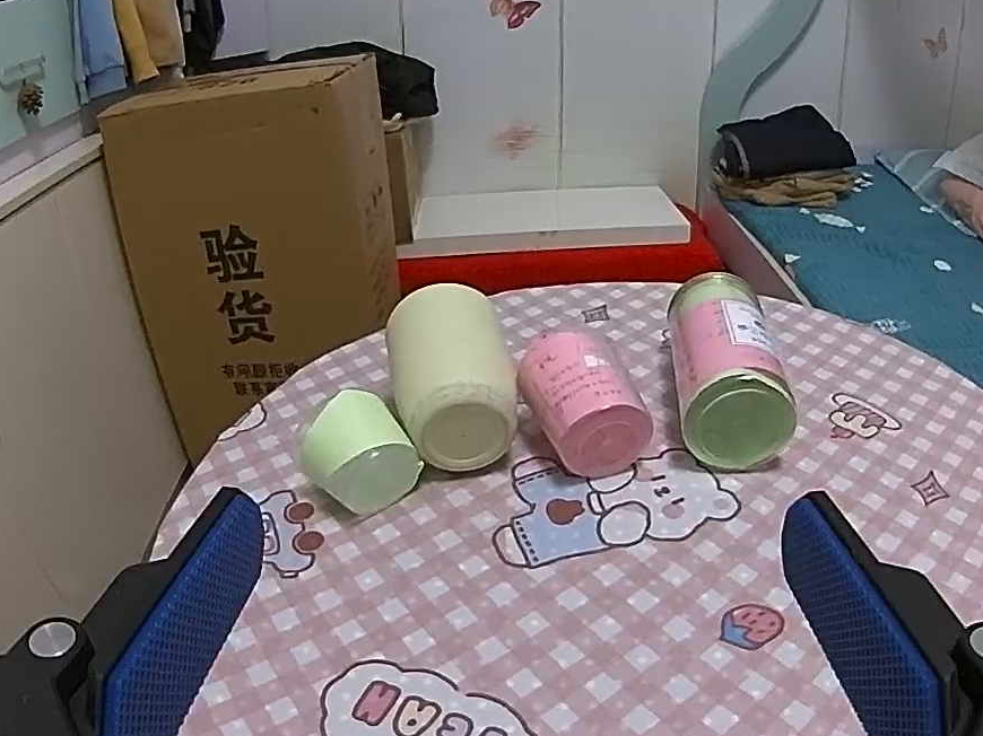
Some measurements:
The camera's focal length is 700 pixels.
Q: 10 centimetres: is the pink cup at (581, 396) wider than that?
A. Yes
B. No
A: B.
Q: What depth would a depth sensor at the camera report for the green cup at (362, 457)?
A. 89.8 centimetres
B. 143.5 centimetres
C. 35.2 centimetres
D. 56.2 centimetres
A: C.
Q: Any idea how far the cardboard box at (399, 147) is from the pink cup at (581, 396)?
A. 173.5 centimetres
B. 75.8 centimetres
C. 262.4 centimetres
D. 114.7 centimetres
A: D.
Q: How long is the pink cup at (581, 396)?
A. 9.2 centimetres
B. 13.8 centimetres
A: A.
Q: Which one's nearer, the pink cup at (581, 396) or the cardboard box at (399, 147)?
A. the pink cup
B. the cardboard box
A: A.
